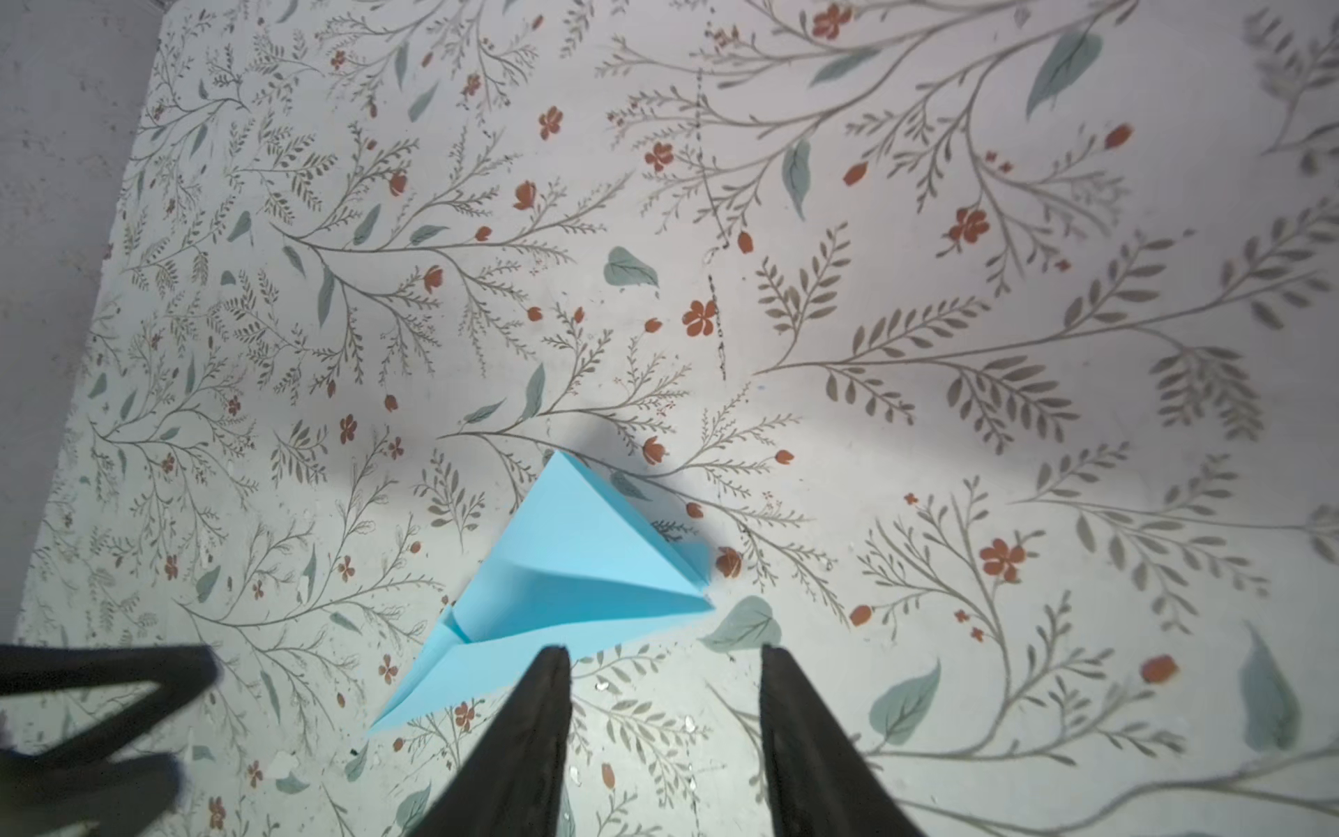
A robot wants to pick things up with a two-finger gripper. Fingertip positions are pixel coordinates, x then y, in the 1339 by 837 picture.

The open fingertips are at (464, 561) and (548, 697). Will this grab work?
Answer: Yes

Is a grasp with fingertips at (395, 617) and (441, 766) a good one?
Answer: No

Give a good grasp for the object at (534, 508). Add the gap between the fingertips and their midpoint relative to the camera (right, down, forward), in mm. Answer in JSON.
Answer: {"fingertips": [[471, 571], [541, 684]], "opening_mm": 63, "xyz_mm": [-79, 99, 229]}

